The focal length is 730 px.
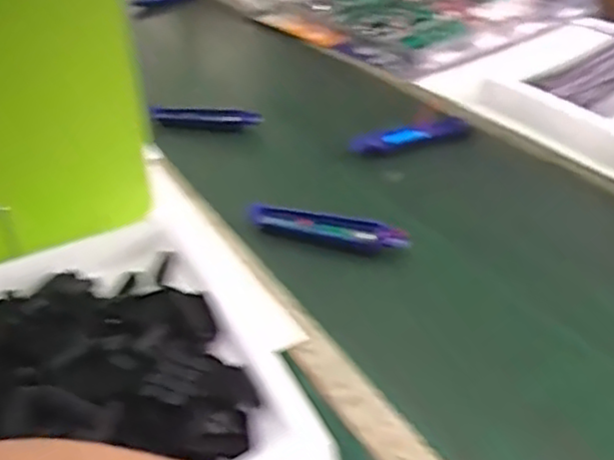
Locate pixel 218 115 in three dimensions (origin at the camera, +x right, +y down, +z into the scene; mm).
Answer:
(-131, -170, 1063)

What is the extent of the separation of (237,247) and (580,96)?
515 millimetres

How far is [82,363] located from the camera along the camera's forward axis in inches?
22.40

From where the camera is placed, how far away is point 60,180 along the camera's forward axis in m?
0.756

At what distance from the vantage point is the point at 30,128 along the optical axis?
0.690 metres

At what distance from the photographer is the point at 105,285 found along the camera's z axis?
697 millimetres

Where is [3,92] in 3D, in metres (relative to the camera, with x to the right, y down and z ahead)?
(-0.276, -0.124, 0.637)

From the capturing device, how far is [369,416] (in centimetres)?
58.3

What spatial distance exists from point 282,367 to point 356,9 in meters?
0.917

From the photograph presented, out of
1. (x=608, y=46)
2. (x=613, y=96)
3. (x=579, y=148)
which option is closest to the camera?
(x=579, y=148)

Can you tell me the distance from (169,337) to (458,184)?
0.442 meters

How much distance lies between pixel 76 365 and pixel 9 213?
0.863 ft

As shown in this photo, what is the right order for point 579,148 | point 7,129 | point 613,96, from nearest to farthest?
point 7,129 < point 579,148 < point 613,96

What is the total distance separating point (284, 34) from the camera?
147.4 centimetres

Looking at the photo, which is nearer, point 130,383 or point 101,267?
point 130,383

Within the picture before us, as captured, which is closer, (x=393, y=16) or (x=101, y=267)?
(x=101, y=267)

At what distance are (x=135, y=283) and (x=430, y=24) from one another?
81.9 cm

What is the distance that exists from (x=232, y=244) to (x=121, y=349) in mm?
250

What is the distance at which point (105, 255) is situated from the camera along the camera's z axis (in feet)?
2.426

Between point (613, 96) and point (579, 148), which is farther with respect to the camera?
point (613, 96)

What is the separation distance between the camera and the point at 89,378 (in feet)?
1.842

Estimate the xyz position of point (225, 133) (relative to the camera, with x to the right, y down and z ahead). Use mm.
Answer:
(-122, -144, 1074)

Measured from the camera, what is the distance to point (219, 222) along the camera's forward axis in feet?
2.803
